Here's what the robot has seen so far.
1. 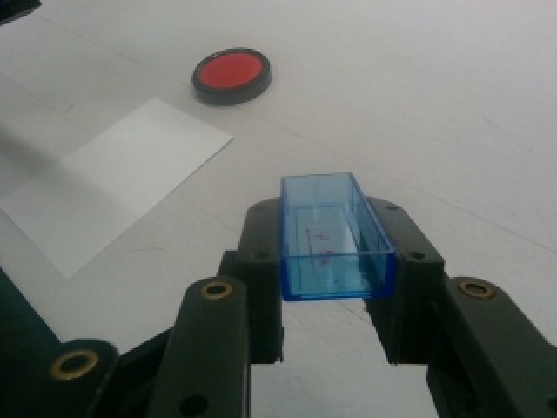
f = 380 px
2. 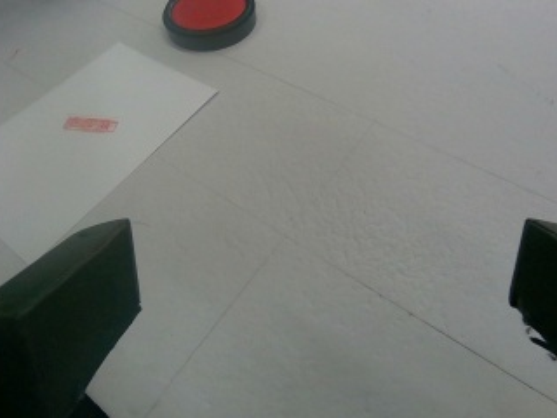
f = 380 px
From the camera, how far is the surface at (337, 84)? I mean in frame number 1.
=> ~316 millimeters.
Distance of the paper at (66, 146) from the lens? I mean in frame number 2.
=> ~236 millimeters.
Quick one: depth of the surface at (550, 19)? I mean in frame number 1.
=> ~333 millimeters.
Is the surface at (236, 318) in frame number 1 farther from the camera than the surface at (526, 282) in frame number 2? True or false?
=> False.
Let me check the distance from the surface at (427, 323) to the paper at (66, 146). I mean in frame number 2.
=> ~227 millimeters.
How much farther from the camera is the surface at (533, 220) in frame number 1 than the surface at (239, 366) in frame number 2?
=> 50 millimeters.
